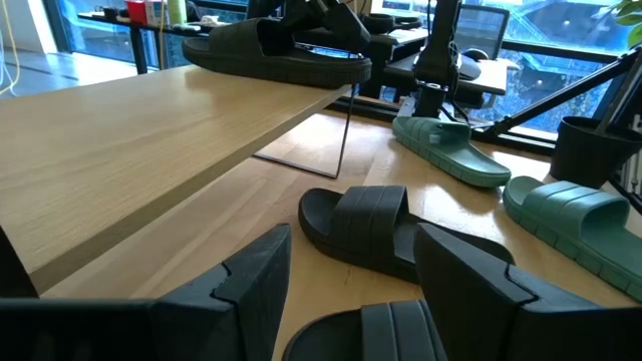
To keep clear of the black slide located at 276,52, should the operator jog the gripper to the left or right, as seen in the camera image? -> right
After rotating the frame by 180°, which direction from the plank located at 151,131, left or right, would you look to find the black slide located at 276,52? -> left
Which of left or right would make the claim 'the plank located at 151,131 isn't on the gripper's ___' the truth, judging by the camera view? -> right
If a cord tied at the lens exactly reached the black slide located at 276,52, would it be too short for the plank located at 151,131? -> no
